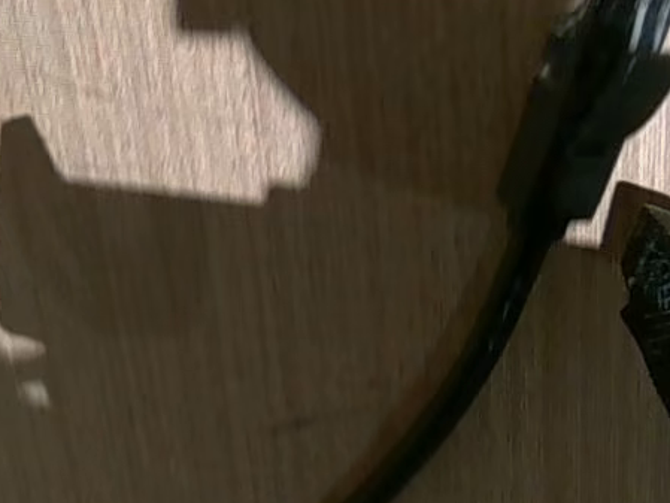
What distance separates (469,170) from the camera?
0.145 meters

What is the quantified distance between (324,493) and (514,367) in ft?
0.141

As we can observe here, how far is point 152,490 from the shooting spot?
186 millimetres

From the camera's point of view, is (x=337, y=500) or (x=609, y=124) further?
(x=337, y=500)

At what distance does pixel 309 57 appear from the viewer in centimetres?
14.7

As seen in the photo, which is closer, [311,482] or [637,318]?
[637,318]

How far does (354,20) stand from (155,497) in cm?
10.0

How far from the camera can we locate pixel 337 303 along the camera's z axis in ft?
0.523

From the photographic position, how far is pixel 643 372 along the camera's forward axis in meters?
0.148

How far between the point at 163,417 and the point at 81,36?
0.232 feet

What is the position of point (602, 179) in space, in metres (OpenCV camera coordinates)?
(0.035, -0.010, 0.138)

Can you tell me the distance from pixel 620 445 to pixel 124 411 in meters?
0.087

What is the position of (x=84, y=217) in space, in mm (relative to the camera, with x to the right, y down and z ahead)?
(-45, -6, 169)

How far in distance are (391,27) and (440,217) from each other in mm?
29

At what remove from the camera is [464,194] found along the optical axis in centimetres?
14.7

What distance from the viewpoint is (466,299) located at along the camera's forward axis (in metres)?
0.152

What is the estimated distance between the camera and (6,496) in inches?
7.93

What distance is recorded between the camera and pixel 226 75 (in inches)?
5.98

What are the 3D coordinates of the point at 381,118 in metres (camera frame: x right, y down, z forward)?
(0.006, -0.020, 0.147)

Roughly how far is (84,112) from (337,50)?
0.046 metres
